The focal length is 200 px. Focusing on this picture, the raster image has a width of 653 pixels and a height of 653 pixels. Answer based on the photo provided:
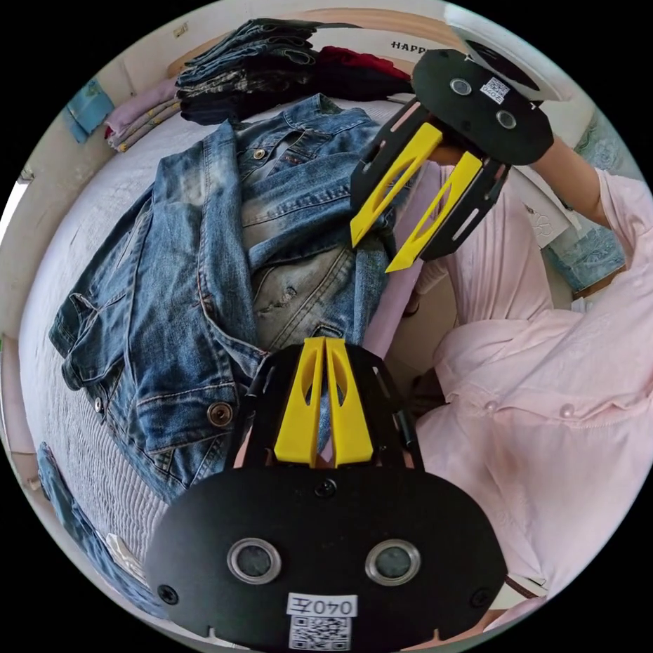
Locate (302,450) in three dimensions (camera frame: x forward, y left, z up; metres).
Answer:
(0.061, 0.009, -0.043)

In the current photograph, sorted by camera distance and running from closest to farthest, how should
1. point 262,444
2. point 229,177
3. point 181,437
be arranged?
point 262,444, point 181,437, point 229,177

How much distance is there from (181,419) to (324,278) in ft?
0.59

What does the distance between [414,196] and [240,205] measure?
235 millimetres

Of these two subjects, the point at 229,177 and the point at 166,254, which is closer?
the point at 166,254

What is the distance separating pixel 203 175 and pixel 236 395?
1.100 ft

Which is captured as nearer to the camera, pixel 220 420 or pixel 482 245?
pixel 220 420

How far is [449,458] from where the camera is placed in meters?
0.20

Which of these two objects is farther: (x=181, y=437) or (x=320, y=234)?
(x=320, y=234)

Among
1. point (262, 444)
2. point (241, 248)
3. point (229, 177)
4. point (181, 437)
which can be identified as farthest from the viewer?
point (229, 177)

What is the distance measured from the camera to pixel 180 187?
222 millimetres

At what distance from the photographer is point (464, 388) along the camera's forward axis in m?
0.24

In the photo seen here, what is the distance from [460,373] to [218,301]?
343 millimetres

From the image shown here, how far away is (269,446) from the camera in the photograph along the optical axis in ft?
0.20

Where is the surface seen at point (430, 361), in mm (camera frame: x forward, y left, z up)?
(681, -392, -132)

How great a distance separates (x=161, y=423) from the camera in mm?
118

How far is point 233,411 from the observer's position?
151 millimetres

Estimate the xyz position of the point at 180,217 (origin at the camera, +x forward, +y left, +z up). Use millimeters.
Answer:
(183, 179, 135)

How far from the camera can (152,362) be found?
0.14 meters

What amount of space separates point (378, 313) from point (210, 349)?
0.534 feet

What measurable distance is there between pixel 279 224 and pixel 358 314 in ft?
0.43

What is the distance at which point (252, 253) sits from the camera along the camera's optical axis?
0.544ft

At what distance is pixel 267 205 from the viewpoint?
0.21 m
